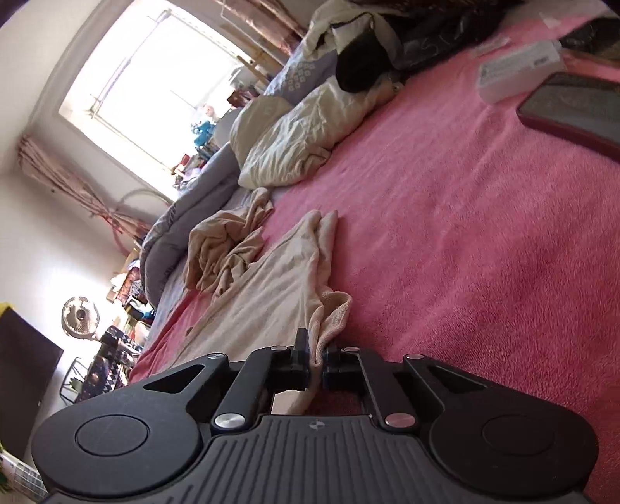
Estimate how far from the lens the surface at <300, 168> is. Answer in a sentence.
The surface at <300, 168> has a depth from the camera of 19.8 inches.
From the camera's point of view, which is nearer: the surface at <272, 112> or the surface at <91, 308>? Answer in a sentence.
Of the surface at <272, 112> and the surface at <91, 308>, the shallower in depth is the surface at <272, 112>.
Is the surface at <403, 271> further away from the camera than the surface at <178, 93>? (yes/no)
no
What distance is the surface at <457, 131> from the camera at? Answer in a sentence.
Seen from the camera, the surface at <457, 131> lies at a depth of 9.3 inches.
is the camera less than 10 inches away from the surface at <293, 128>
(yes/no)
no
